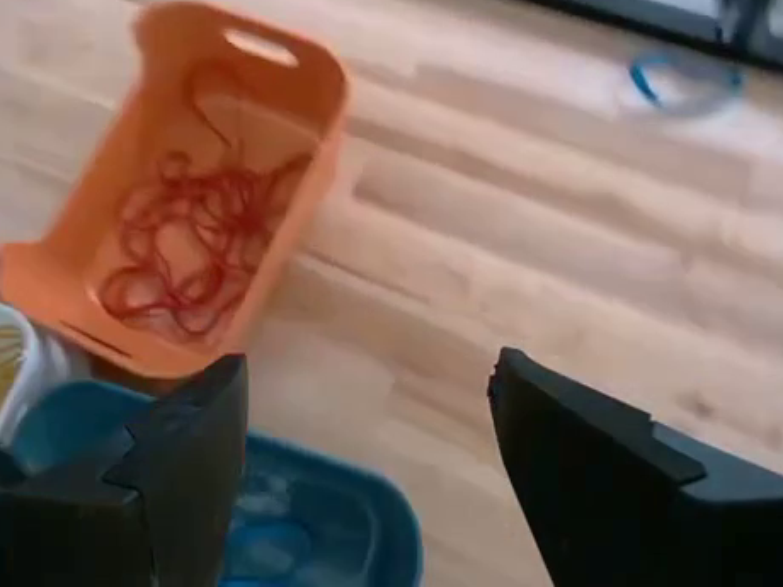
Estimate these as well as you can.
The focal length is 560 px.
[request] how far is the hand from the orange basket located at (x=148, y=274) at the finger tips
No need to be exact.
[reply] roughly 11 in
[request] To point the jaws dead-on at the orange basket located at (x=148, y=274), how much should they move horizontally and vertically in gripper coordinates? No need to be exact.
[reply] left by 5 in, down by 3 in
